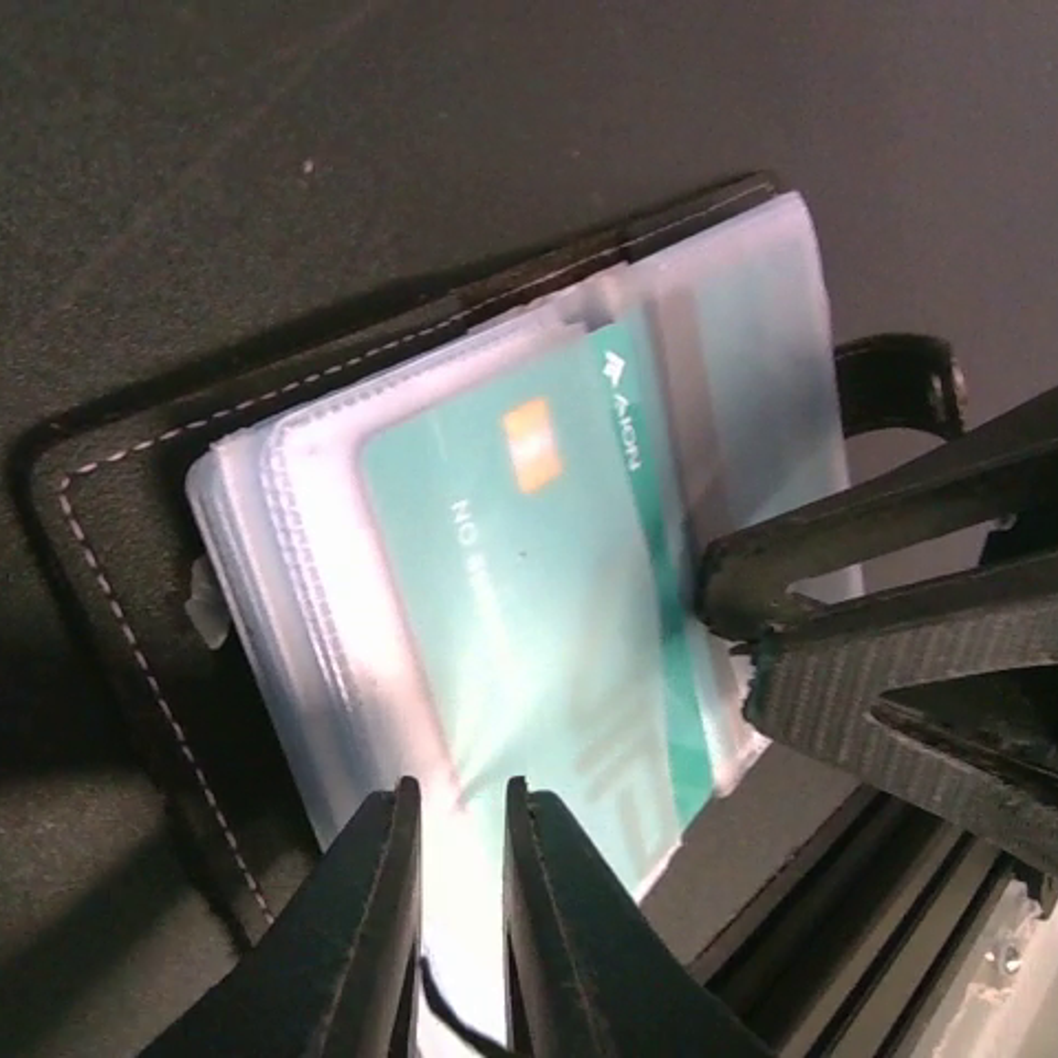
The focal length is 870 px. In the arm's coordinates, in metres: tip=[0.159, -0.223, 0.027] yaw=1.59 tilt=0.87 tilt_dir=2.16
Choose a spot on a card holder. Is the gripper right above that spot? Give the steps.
Card holder: pixel (95, 472)
Going straight down, the gripper lands at: (408, 814)
Gap right in the picture ≈ -0.032 m
Gap up in the picture ≈ 0.040 m
Picture right, in the arm's axes = (cos(yaw), sin(yaw)) = (cos(1.59), sin(1.59)) = (-0.019, 1.000)
Picture up, in the arm's axes = (-sin(yaw), cos(yaw)) = (-1.000, -0.019)
Move = gap right * picture right + gap up * picture up = -0.032 * (-0.019, 1.000) + 0.040 * (-1.000, -0.019) = (-0.039, -0.033) m
Goal = tip + move = (0.159, -0.223) + (-0.039, -0.033) = (0.120, -0.256) m
Distance to move = sqrt((-0.039)^2 + (-0.033)^2) = 0.051 m
Lined up (within 0.02 m)? 0.051 >= 0.02, so no
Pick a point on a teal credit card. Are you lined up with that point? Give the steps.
Teal credit card: pixel (527, 512)
Going straight down, the gripper lands at: (408, 814)
Gap right in the picture ≈ 0.019 m
Gap up in the picture ≈ 0.036 m
Picture right, in the arm's axes = (cos(yaw), sin(yaw)) = (cos(1.59), sin(1.59)) = (-0.019, 1.000)
Picture up, in the arm's axes = (-sin(yaw), cos(yaw)) = (-1.000, -0.019)
Move = gap right * picture right + gap up * picture up = 0.019 * (-0.019, 1.000) + 0.036 * (-1.000, -0.019) = (-0.036, 0.018) m
Goal = tip + move = (0.159, -0.223) + (-0.036, 0.018) = (0.123, -0.205) m
Distance to move = sqrt((-0.036)^2 + 0.018^2) = 0.040 m
Lined up (within 0.02 m)? 0.040 >= 0.02, so no
